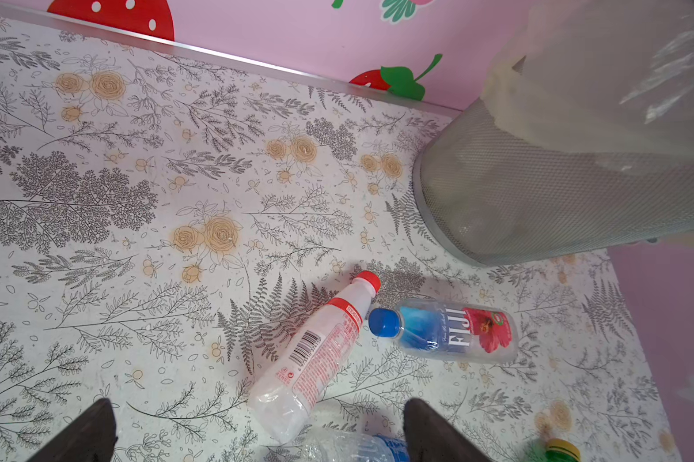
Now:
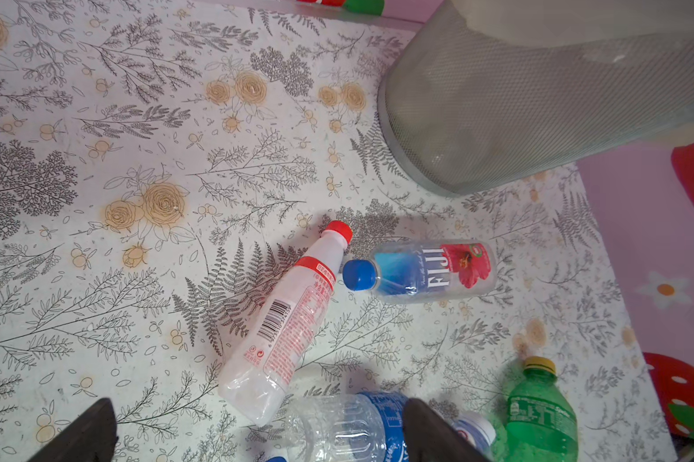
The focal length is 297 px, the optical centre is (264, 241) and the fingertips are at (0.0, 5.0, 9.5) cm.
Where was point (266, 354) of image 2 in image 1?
[295, 376]
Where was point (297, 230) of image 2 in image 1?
[331, 274]
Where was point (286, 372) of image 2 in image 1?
[312, 397]
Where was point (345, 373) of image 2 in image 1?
[362, 416]
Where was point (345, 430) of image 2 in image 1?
out of view
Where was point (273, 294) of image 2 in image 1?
[305, 327]
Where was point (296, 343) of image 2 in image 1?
[322, 372]
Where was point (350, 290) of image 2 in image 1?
[375, 335]
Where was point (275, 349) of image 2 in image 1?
[304, 374]
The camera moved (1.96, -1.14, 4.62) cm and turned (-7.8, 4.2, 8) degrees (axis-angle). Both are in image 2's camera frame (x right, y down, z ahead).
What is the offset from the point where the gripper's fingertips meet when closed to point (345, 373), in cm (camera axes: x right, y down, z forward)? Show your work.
Match in image 1: (362, 416)
Lens distortion: small, but non-square pixels can throw off triangulation
Depth by eye ≈ 32.1 cm
Right of the camera ≈ 8.8 cm
Down from the camera ≈ 13.4 cm
Offset = (right, down, depth) - fingertips = (8.8, 13.4, 32.1) - (0.0, 5.0, 9.5) = (8.8, 8.4, 22.6) cm
Would the fingertips close on that exact spot? no
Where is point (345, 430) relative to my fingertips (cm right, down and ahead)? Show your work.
Match in image 1: out of view, so can't triangulate
Depth by eye ≈ 25.1 cm
Right of the camera ≈ 6.9 cm
Down from the camera ≈ 14.9 cm
Offset = (right, down, depth) - fingertips = (6.9, 14.9, 25.1) - (0.0, 5.0, 9.5) = (6.9, 9.9, 15.6) cm
Would the fingertips close on that exact spot? no
